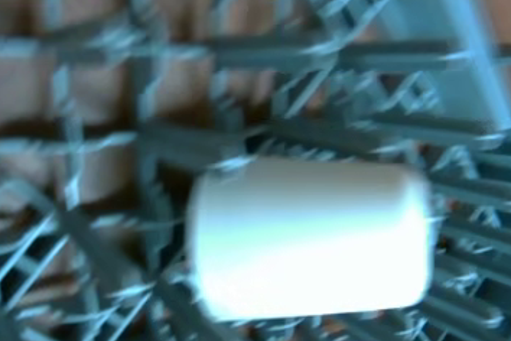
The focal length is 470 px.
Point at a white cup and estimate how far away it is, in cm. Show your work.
Pixel: (311, 230)
Endpoints: (186, 241), (432, 232)
Span in the image = √((432 - 186)² + (241 - 232)²) = 246 px
True span ≈ 9.3 cm
Distance = focal length × true span / span in the image = 470 × 9.3 / 246 = 17.8 cm
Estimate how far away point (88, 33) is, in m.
0.183
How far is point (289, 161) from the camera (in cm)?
18.6
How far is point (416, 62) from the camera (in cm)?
21.3
